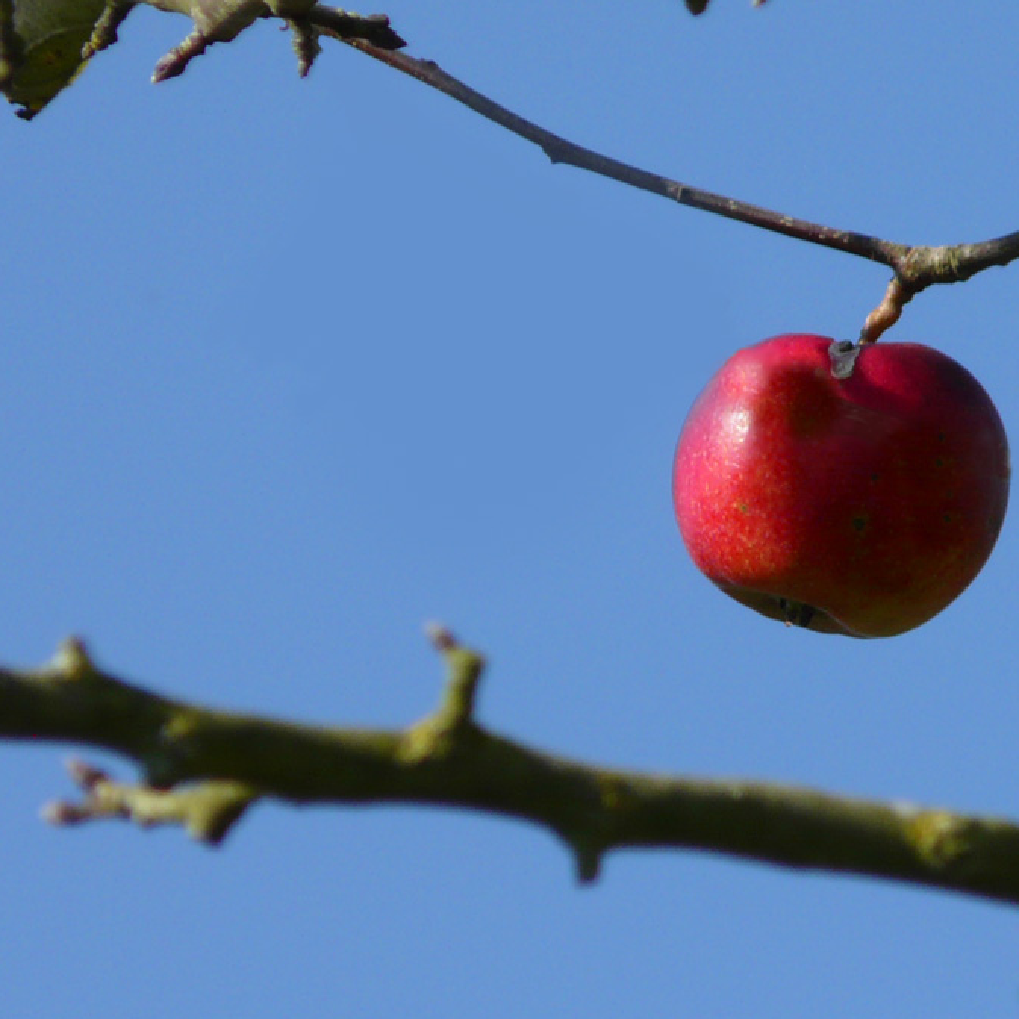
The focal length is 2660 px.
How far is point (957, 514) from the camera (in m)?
0.626
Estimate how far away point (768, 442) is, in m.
0.624
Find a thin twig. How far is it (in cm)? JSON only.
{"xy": [898, 253], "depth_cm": 54.7}
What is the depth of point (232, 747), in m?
0.335
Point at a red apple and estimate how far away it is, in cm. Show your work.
Position in the image: (842, 485)
Edges: (676, 473), (1006, 492)
Apparent span = sqrt((1006 - 676)^2 + (492 - 473)^2) = 331 px
Physical span ≈ 7.8 cm
Distance = focal length * physical span / apparent span = 2660 * 7.8 / 331 = 62.7 cm
